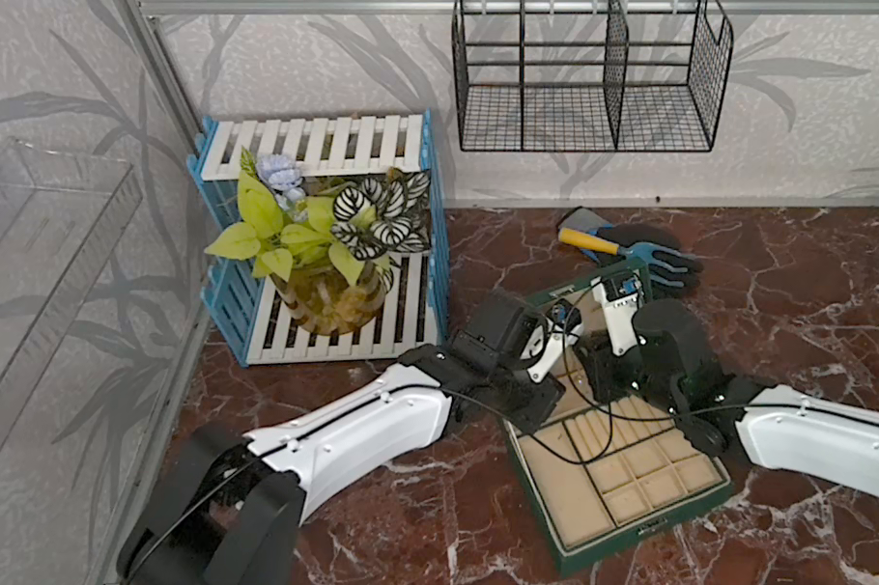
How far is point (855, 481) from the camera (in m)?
0.557
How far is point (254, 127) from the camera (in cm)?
94.1
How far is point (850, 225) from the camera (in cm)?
121.3
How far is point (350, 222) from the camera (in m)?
0.850
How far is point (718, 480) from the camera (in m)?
0.862
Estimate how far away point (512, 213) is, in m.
1.218
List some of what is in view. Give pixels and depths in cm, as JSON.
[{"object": "glass vase with artificial plants", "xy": [327, 248], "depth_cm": 85.1}, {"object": "blue white picket plant stand", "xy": [248, 309], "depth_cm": 105.8}]
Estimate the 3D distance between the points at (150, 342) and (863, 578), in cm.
100.6
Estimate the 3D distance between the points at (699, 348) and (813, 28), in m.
0.594
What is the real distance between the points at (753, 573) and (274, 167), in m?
0.760
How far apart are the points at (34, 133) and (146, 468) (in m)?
0.458
